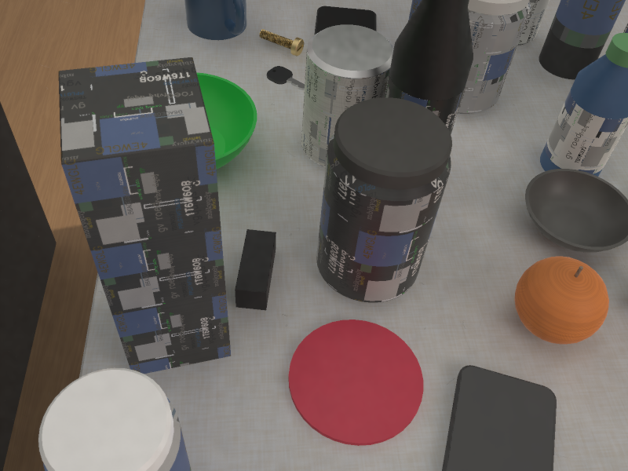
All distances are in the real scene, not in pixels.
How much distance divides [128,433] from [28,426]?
849mm

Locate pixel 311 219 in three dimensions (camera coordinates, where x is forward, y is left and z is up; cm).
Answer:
(54.6, 0.2, 1.4)

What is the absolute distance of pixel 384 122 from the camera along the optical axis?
41.7 cm

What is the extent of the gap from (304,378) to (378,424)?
59 millimetres

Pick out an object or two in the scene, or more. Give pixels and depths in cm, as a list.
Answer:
- jar [381, 197]: 40.0 cm
- can [340, 80]: 50.7 cm
- bolt [283, 41]: 69.3 cm
- box [149, 206]: 32.1 cm

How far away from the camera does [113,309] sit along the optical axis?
14.88 inches

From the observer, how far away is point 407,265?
462 mm

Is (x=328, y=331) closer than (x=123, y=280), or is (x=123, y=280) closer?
(x=123, y=280)

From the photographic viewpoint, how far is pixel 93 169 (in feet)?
0.96

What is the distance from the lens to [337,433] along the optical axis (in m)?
0.42

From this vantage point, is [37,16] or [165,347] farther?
[37,16]

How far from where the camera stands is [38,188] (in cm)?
135.8

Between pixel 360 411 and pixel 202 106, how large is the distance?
0.23 m

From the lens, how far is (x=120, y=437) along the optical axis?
0.29 meters

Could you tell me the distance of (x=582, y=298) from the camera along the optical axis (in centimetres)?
44.0

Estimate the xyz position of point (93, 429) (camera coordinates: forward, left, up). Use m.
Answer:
(0.296, 0.103, -0.090)

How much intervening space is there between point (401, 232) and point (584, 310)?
0.459 ft

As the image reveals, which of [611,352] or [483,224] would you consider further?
[483,224]
